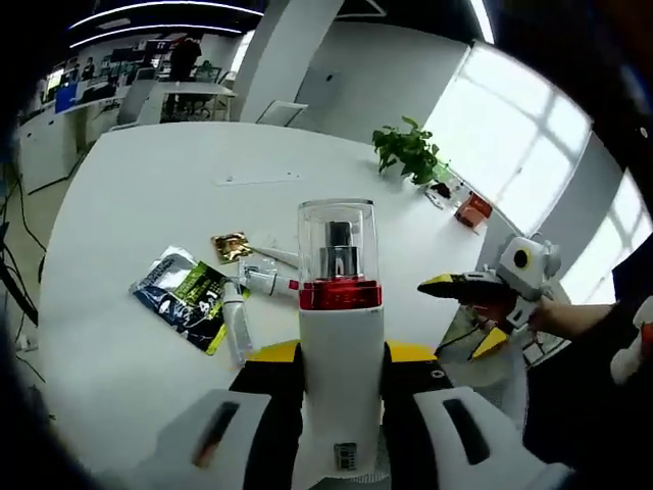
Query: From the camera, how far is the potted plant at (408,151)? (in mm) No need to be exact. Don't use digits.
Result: Eight hundred ninety-two millimetres.
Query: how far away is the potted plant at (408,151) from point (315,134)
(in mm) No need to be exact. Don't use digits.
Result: Six hundred nine millimetres.
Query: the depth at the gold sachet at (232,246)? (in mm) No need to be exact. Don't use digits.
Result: Three hundred fifty millimetres.
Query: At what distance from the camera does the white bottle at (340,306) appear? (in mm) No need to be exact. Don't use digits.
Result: Eighty-seven millimetres.
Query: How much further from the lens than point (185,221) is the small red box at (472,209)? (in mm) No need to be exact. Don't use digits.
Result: Seven hundred sixty-one millimetres.
